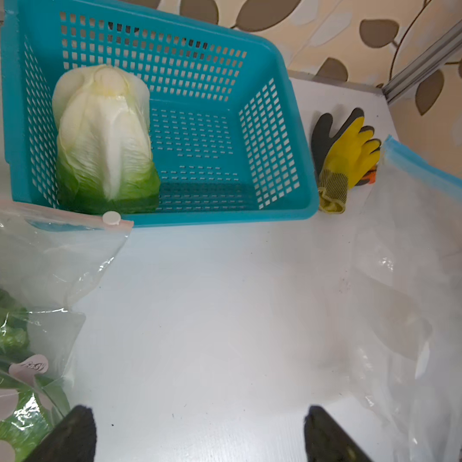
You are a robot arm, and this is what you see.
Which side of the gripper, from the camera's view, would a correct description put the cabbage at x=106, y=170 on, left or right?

Left

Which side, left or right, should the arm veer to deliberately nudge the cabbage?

Left

